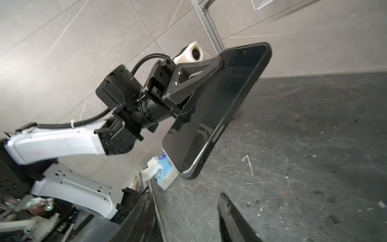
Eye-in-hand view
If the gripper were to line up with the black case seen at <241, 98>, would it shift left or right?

That's right.

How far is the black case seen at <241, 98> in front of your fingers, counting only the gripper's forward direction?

0.059 metres ahead.

